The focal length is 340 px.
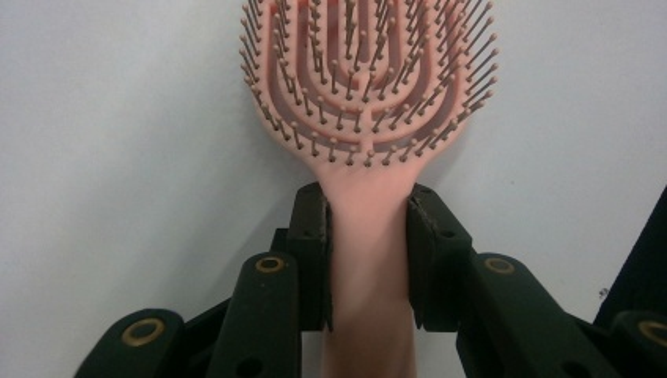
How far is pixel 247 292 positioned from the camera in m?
0.064

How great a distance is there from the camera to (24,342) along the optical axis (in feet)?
0.370

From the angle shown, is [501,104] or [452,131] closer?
[452,131]

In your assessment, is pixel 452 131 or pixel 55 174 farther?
pixel 55 174

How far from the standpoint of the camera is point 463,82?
8.6 centimetres

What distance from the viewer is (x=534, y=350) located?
0.163ft

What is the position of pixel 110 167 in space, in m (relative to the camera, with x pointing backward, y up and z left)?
(-0.117, 0.008, 0.077)

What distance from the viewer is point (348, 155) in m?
0.086

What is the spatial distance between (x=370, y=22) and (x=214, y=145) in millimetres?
66

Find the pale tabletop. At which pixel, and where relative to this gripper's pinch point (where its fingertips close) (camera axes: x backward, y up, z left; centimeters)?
(118,142), offset (-0.5, 2.4, 8.4)

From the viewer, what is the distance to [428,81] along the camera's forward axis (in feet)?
0.279

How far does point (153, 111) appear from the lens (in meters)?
0.119

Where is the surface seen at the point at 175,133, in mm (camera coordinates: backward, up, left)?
(-118, 20, 55)

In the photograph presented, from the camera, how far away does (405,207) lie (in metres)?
0.090

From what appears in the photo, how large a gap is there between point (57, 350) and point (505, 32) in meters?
0.187

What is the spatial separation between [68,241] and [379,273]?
0.106m

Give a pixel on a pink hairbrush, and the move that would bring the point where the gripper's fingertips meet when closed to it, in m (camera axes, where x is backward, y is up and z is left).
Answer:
(370, 103), offset (0.030, 0.029, 0.001)

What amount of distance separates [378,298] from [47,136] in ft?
0.408
